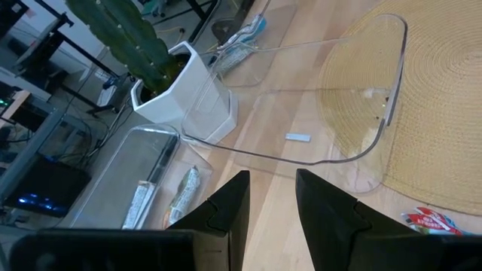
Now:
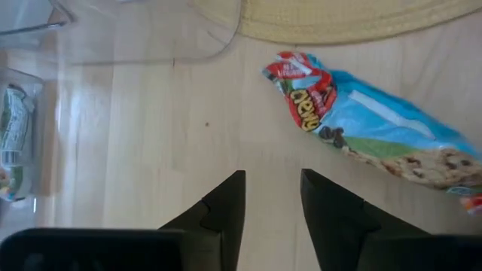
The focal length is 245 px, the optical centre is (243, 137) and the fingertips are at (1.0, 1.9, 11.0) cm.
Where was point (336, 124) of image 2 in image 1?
out of view
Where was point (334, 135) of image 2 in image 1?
out of view
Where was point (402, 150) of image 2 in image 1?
out of view
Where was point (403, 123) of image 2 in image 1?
out of view
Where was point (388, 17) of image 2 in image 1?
out of view
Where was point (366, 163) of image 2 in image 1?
out of view
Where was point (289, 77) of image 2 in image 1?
[427, 226]
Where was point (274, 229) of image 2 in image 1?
out of view
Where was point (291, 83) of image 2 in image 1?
[427, 230]
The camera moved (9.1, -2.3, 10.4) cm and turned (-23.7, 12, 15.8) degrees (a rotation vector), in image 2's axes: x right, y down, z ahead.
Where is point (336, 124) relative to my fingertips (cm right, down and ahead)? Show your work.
In image 1: out of view, so can't triangulate
Depth ≈ 13.2 cm
Right of the camera = (x - centre x) * depth / focal length = (336 - 243) * 13.2 / 245 = 5.0 cm
Down from the camera = (y - centre y) * depth / focal length = (124 - 137) * 13.2 / 245 = -0.7 cm
From the fingertips = (right, down, depth) - fingertips = (5.0, -0.7, 13.2) - (1.0, 1.9, 11.0) = (4.0, -2.6, 2.2) cm
Would closing now pinch that exact spot? no
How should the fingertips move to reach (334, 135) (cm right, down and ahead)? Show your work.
In image 1: out of view, so can't triangulate
Depth ≈ 13.4 cm
Right of the camera = (x - centre x) * depth / focal length = (334 - 243) * 13.4 / 245 = 5.0 cm
Down from the camera = (y - centre y) * depth / focal length = (135 - 137) * 13.4 / 245 = -0.1 cm
From the fingertips = (right, down, depth) - fingertips = (5.0, -0.1, 13.4) - (1.0, 1.9, 11.0) = (4.0, -2.0, 2.4) cm
Would closing now pinch that exact spot? no
